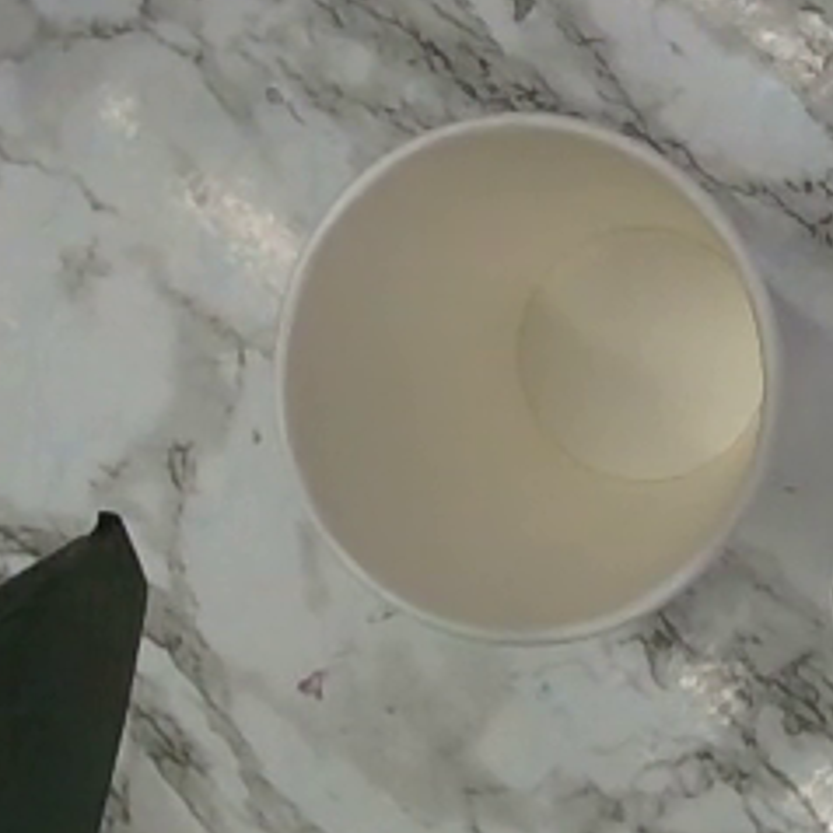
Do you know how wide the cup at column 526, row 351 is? 3.4 inches
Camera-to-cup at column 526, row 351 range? 13.5 inches
